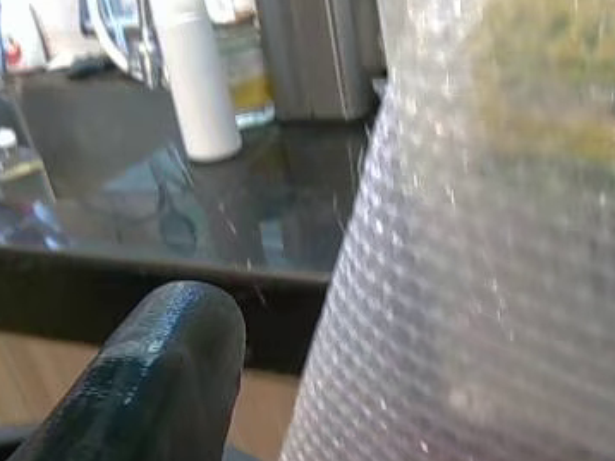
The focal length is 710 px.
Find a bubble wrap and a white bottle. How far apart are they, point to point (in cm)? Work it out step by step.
Bubble wrap: at (500, 442), depth ≈ 23.0 cm
White bottle: at (191, 61), depth ≈ 66.9 cm
Difference in the image plane ≈ 34.3 cm
Depth difference = 66.9 - 23.0 = 43.9 cm
Total distance = √(difference in the image plane² + depth difference²) = √(34.3² + 43.9²) = 55.7 cm
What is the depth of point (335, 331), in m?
0.26
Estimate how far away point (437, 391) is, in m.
0.23
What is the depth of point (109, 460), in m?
0.06
